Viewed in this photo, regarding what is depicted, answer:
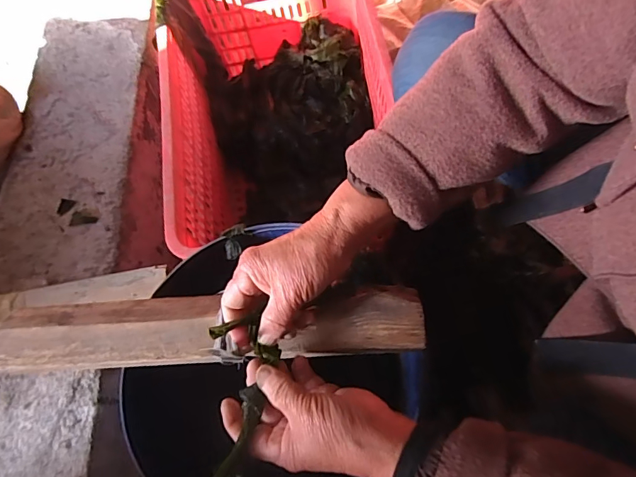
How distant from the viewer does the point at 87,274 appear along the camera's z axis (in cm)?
60.5

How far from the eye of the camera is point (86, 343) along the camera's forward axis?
400mm

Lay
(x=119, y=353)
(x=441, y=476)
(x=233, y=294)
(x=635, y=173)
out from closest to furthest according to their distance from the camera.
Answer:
(x=635, y=173)
(x=441, y=476)
(x=233, y=294)
(x=119, y=353)

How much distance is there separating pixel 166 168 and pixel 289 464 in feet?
1.358

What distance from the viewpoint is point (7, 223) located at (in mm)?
651

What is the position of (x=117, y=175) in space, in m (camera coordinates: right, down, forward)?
(-0.300, -0.094, 0.661)

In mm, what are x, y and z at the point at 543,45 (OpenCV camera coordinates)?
(156, -133, 279)

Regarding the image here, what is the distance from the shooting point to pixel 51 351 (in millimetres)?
401

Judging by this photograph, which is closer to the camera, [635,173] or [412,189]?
[635,173]

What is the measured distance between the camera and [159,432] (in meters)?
0.543

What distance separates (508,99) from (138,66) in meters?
0.657

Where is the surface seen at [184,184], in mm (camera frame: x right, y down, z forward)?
(-189, -78, 618)

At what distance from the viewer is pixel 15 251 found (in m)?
0.629

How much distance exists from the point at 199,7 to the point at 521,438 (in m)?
0.794

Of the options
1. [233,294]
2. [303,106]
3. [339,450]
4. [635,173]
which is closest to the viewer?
[635,173]

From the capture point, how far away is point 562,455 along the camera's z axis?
0.880ft

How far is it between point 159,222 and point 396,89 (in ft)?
1.536

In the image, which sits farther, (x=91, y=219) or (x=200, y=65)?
(x=200, y=65)

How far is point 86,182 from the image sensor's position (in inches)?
26.08

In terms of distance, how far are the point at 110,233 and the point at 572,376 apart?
59.7 cm

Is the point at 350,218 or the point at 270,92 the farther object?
the point at 270,92

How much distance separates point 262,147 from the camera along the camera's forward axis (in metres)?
0.798

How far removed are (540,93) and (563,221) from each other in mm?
138
